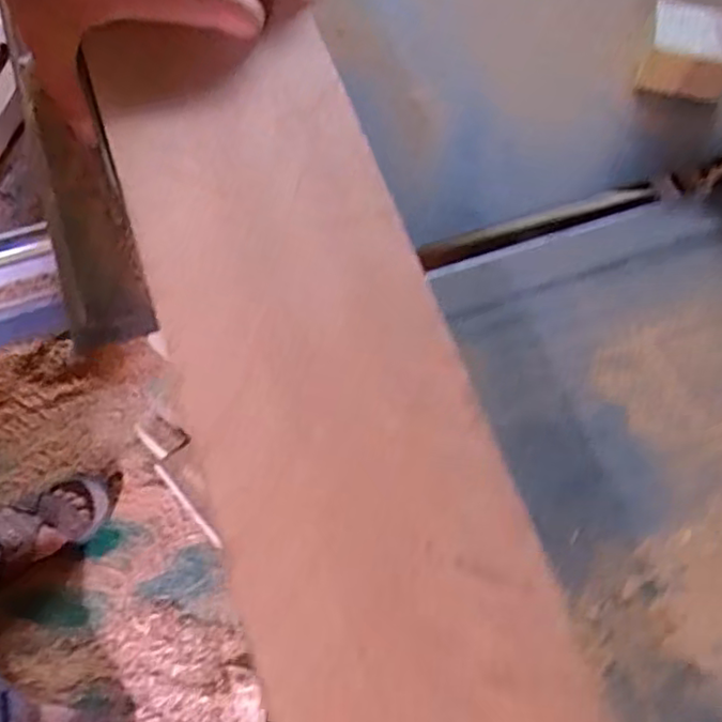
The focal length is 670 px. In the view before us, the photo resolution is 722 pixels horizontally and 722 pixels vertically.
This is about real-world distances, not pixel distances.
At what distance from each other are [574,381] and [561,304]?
0.141 feet

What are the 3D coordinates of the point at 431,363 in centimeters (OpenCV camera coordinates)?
(3.1, 0.1, 29.0)

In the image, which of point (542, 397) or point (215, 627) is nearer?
point (542, 397)

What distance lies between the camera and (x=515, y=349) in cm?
34.0

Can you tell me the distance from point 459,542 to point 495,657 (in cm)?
4.2

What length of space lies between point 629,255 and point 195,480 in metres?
0.517

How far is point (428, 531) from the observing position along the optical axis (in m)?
0.262

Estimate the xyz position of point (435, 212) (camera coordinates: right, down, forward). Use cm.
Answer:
(5.8, -11.5, 52.0)

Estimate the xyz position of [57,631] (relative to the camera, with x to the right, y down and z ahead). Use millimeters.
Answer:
(-424, 378, 944)

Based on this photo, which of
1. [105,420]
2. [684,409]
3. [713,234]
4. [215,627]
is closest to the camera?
[684,409]

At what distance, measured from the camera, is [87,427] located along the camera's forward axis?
1.051 meters

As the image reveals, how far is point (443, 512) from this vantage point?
0.265 m

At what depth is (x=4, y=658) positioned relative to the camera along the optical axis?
3.022ft

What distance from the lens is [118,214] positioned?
35.3cm

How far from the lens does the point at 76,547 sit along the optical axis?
0.988m

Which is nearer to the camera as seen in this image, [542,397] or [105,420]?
[542,397]

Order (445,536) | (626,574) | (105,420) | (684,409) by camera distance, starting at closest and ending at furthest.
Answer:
(445,536) → (626,574) → (684,409) → (105,420)

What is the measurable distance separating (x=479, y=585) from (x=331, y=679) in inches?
2.54

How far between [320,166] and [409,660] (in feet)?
0.725

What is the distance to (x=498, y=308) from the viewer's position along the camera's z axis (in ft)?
1.141

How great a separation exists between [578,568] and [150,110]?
0.304 metres

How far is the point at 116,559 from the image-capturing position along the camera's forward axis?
3.238 ft

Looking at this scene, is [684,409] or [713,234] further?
[713,234]
